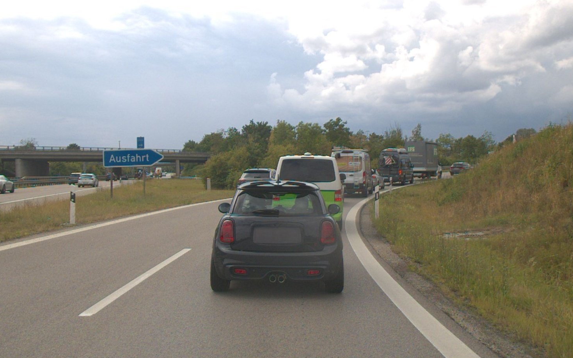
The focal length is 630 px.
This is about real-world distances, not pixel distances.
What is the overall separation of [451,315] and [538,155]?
16.7m

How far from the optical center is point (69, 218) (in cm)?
1995

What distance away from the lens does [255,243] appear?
797 centimetres

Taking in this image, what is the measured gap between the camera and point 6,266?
33.5ft

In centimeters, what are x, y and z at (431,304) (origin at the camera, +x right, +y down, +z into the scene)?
(172, 143, 756)

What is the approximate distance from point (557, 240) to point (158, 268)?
27.2 ft

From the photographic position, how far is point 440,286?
9036 millimetres

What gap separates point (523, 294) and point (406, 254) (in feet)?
14.9

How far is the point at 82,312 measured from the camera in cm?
691

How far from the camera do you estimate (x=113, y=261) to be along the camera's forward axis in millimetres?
10815

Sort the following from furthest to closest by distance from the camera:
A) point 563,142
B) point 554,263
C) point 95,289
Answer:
1. point 563,142
2. point 554,263
3. point 95,289

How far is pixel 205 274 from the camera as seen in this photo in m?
9.54

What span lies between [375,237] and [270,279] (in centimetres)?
749

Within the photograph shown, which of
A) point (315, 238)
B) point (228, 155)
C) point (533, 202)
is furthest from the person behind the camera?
point (228, 155)

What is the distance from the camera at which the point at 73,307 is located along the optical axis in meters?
7.15

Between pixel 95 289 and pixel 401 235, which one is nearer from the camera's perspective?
pixel 95 289

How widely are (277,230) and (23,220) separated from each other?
12.0 meters

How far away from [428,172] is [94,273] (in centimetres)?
5523

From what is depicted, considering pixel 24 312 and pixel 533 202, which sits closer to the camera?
pixel 24 312

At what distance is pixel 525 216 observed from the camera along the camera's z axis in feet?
52.8

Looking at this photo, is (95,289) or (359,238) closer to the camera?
(95,289)

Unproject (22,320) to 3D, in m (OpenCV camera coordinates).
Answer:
(-2.76, 1.41, 6.53)

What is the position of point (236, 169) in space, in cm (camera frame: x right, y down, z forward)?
(-559, -105, 7088)
